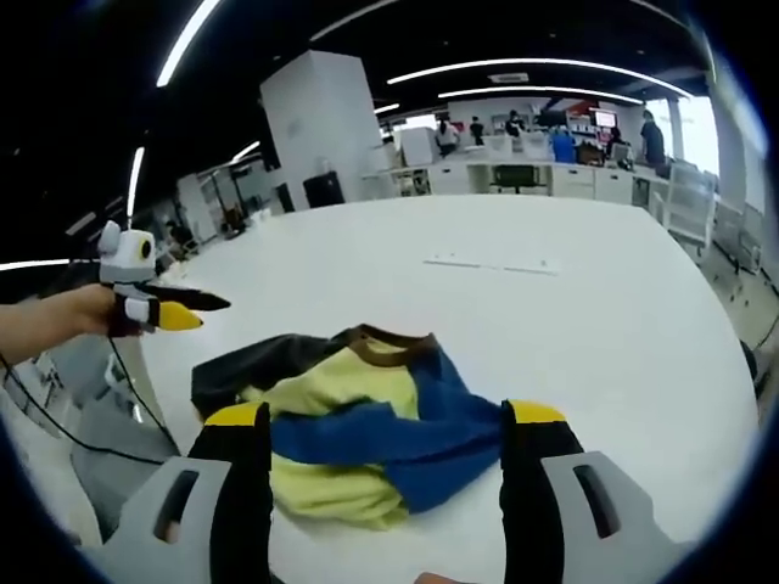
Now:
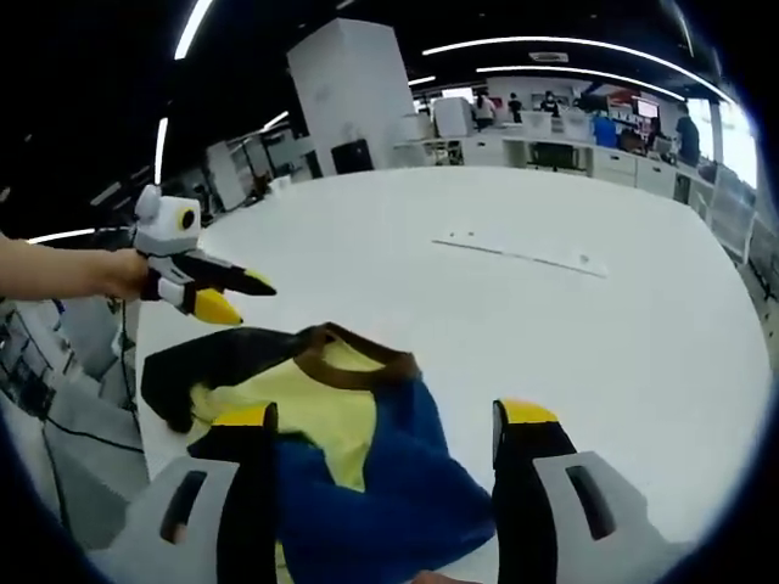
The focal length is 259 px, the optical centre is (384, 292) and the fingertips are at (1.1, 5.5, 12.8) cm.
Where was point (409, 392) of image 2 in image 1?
[436, 360]
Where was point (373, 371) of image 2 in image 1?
[404, 352]
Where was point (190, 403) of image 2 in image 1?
[242, 403]
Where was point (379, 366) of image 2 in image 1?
[406, 350]
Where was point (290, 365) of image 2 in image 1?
[346, 353]
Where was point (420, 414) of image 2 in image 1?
[447, 375]
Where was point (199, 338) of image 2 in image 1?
[249, 346]
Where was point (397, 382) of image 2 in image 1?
[425, 355]
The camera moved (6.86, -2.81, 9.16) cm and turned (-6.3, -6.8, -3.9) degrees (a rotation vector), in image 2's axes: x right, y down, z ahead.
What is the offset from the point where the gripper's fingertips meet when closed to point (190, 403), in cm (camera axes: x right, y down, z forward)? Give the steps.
In image 1: (242, 403)
Lens distortion: too large to triangulate
Depth by eye ≈ 21.5 cm
Right of the camera ≈ -22.5 cm
Down from the camera ≈ 12.8 cm
From the fingertips = (right, down, depth) − fingertips = (-22.5, 12.8, 21.5) − (1.1, 5.5, 12.8) = (-23.6, 7.3, 8.7) cm
Would the fingertips close on that exact spot? no
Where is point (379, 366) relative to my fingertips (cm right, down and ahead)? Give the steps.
In image 1: (406, 350)
Lens distortion: small
Without the rotation = (406, 350) rotated by (6.3, 6.8, 3.9) degrees = (434, 324)
Shift in x = 434 − 379 = 55 px
Pixels from centre = 434 − 384 = 50 px
Depth = (focal length × move right − pixels from centre × move ahead) / shift = (259 × 6.86 − 50 × 9.16) / 55 = (1776.74 − 458) / 55 = 1318.74 / 55 = 24.0 cm
Right of the camera ≈ -0.6 cm
Down from the camera ≈ 7.1 cm
From the fingertips = (right, down, depth) − fingertips = (-0.6, 7.1, 24.0) − (1.1, 5.5, 12.8) = (-1.7, 1.6, 11.2) cm
Would the fingertips close on that exact spot? no
